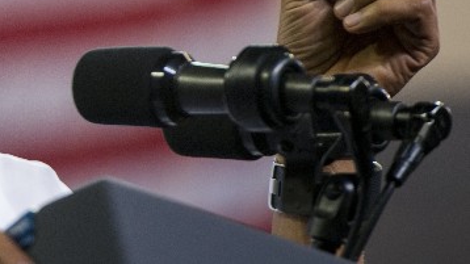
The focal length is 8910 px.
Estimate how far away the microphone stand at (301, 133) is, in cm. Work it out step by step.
Edges: (166, 63), (381, 218)
True span parallel to the image plane ≈ 14.3 cm
Span in the image = √((381 − 166)² + (218 − 63)²) = 265 px
Distance = focal length × true span / span in the image = 8910 × 14.3 / 265 = 480.8 cm
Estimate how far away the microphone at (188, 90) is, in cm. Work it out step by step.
Edges: (73, 72), (304, 72)
True span parallel to the image plane ≈ 12.6 cm
Span in the image = 304 − 73 = 231 px
Distance = focal length × true span / span in the image = 8910 × 12.6 / 231 = 486.0 cm
